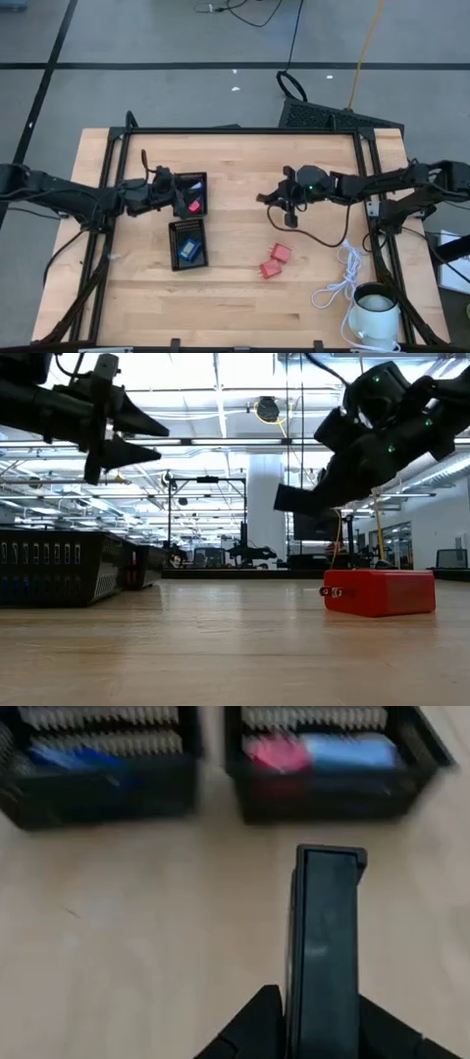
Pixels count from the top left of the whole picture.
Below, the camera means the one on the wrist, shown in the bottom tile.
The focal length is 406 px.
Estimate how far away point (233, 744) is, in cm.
32.7
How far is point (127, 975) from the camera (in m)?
0.22
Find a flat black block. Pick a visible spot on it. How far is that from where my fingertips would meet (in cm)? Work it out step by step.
Where the fingertips would meet: pixel (306, 1002), depth: about 10.9 cm
Flat black block: pixel (324, 956), depth: about 7.8 cm
Ahead = object depth - fingertip depth = 7.8 - 10.9 = -3.1 cm
Right of the fingertips: about 0.1 cm
Down from the fingertips: about -1.4 cm
Straight-line distance = sqrt(ahead^2 + right^2 + down^2) = sqrt((-3.1)^2 + 0.1^2 + (-1.4)^2) = 3.4 cm
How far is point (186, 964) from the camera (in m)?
0.22
